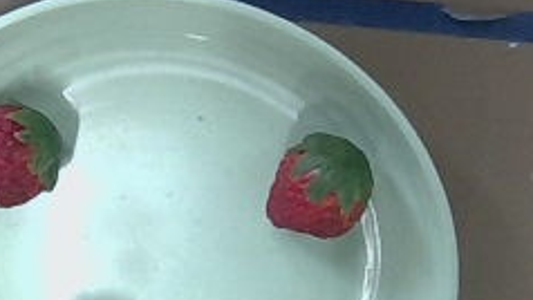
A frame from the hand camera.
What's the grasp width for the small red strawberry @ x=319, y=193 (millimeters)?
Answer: The width of the small red strawberry @ x=319, y=193 is 29 millimeters.
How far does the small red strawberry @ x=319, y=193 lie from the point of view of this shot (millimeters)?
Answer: As far as I can tell, the small red strawberry @ x=319, y=193 is 314 millimeters from the camera.
